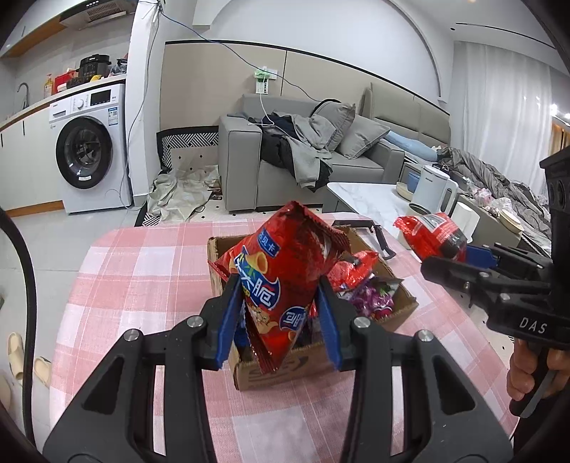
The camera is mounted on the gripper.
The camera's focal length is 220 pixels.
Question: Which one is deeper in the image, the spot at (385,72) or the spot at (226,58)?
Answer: the spot at (385,72)

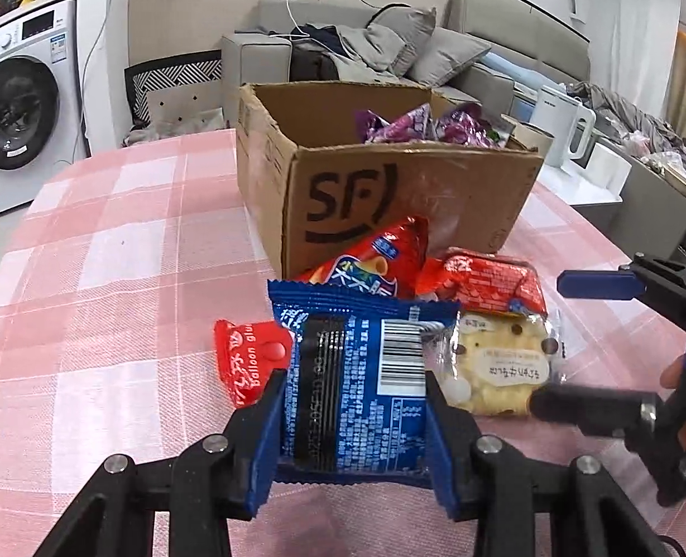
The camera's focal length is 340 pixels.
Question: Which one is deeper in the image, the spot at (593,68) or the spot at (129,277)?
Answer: the spot at (593,68)

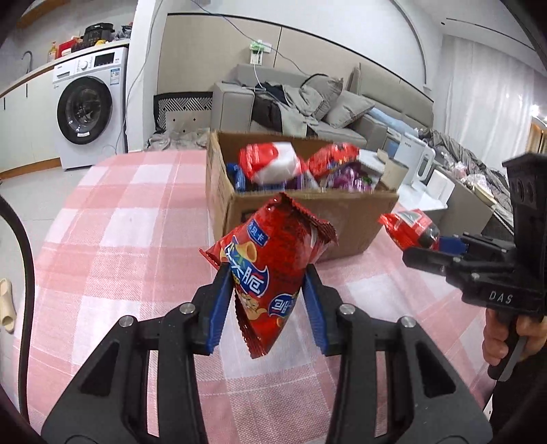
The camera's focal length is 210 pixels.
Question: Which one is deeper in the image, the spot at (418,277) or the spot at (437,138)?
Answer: the spot at (437,138)

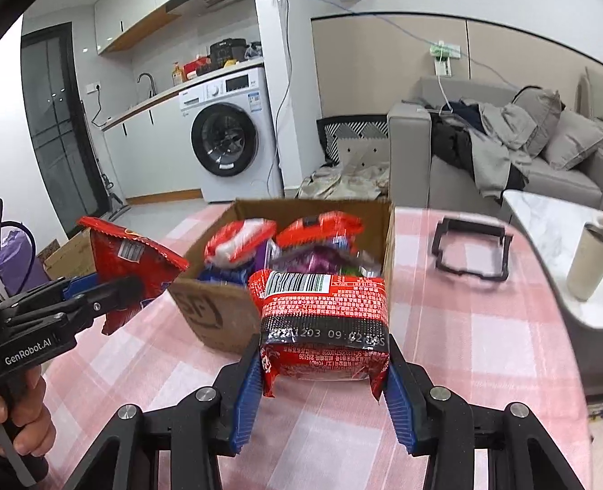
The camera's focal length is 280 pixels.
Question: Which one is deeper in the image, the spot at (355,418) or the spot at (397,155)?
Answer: the spot at (397,155)

